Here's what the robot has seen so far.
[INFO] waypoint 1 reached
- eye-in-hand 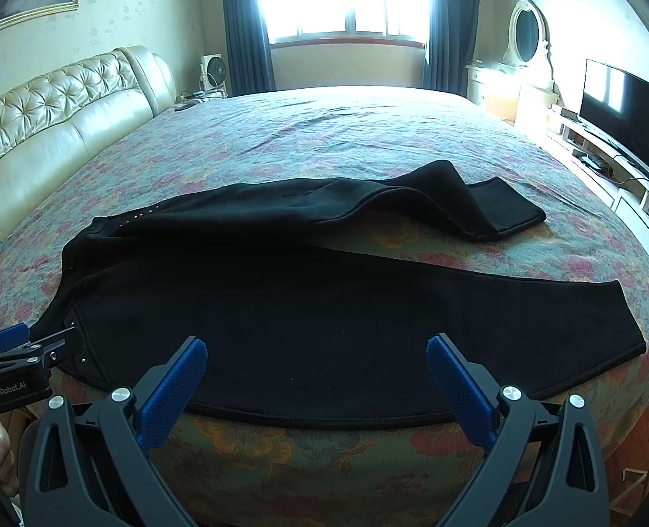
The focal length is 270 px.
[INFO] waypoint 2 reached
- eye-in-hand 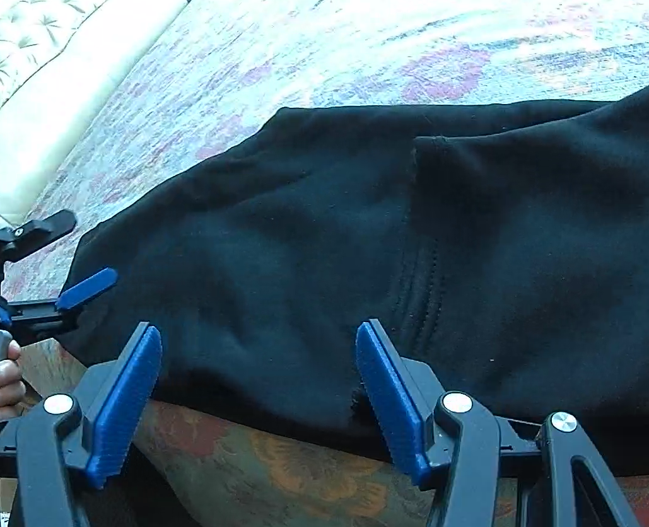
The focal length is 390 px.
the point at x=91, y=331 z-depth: 0.318 m
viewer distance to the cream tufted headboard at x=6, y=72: 0.823 m
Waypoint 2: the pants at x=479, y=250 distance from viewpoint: 0.159 m
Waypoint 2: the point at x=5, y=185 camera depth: 0.816 m
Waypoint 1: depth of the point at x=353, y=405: 0.188 m
